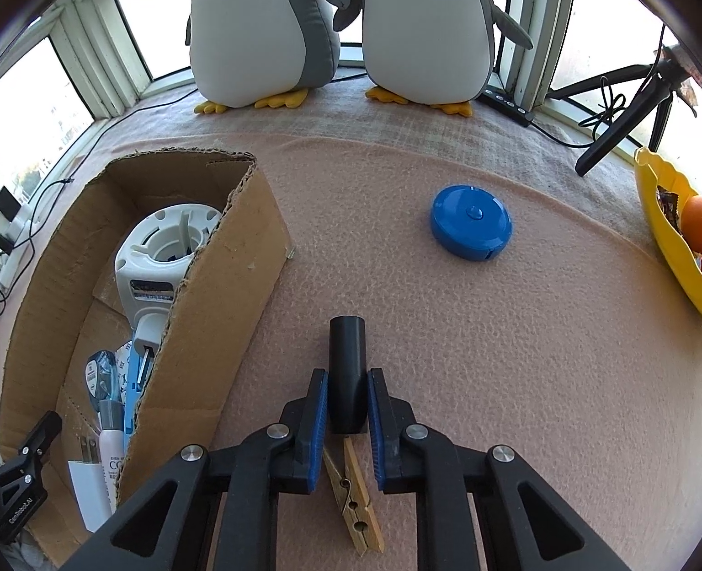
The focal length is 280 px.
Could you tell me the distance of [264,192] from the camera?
0.11m

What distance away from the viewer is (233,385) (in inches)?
4.97

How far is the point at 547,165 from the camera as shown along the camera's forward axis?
7.51 inches

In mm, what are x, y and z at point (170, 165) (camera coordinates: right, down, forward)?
(-102, -70, 127)

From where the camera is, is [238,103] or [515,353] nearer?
[515,353]

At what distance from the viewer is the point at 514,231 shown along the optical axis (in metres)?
0.16

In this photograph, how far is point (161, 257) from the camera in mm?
105

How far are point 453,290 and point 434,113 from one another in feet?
0.61

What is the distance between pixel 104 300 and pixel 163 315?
0.12 metres

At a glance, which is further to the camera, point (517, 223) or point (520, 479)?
point (517, 223)

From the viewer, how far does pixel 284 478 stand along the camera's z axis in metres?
0.06

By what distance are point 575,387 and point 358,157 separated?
0.674ft

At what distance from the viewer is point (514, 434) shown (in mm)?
106

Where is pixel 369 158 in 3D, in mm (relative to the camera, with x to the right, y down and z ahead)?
(14, -92, 191)

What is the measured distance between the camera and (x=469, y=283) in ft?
0.47

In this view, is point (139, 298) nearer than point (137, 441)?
No

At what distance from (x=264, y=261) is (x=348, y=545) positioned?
14.0 centimetres

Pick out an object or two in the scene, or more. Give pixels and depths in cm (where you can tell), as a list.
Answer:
- box (218, 307): 9.6 cm
- blue round tape measure (471, 222): 14.5 cm
- tripod (620, 119)
- black cylinder (347, 366): 11.6 cm
- wooden clothespin (353, 499): 9.1 cm
